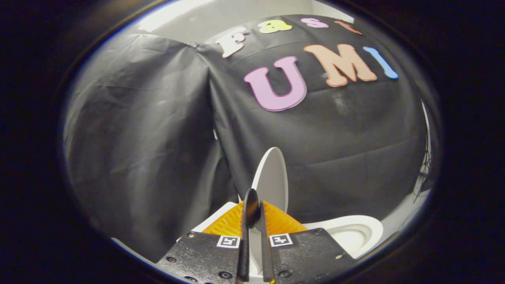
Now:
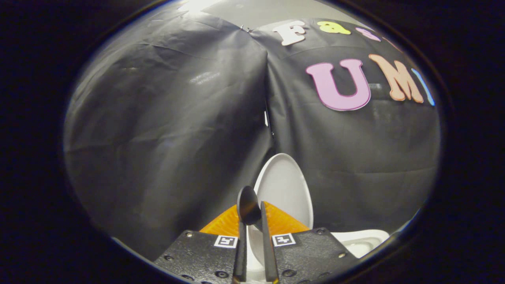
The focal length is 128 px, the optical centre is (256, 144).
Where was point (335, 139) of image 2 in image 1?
[279, 139]
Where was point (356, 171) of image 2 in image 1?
[310, 164]
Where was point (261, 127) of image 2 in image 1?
[212, 141]
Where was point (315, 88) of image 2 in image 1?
[254, 95]
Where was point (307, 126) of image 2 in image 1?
[249, 132]
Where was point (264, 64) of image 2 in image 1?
[206, 81]
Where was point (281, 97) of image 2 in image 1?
[222, 111]
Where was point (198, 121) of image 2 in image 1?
[152, 149]
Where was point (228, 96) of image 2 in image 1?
[172, 123]
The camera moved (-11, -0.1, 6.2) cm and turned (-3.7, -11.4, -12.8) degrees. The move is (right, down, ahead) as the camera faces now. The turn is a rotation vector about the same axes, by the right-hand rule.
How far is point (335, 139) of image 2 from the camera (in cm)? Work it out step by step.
Match in image 1: (279, 139)
Lens distortion: too large to triangulate
Depth by eye ≈ 42.6 cm
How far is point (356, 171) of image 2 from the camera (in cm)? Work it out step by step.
Match in image 1: (310, 164)
Lens distortion: too large to triangulate
Depth by eye ≈ 36.8 cm
